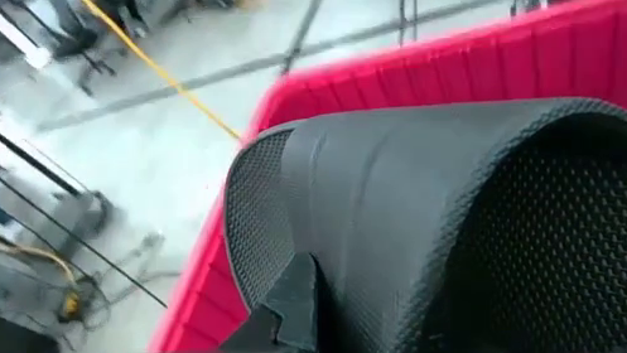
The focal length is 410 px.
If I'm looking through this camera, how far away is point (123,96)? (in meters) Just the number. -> 3.62
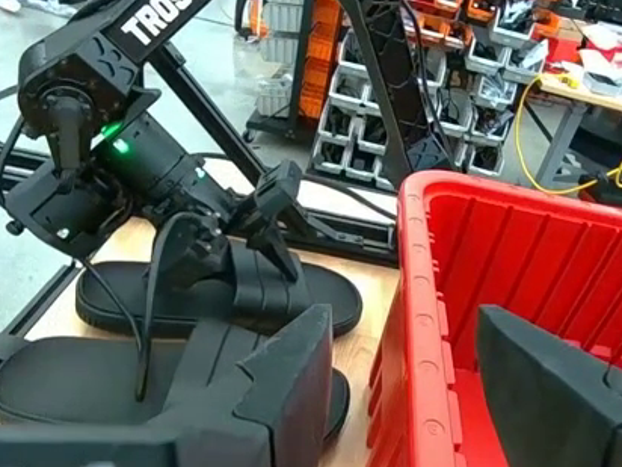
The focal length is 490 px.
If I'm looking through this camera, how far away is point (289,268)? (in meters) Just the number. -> 0.48
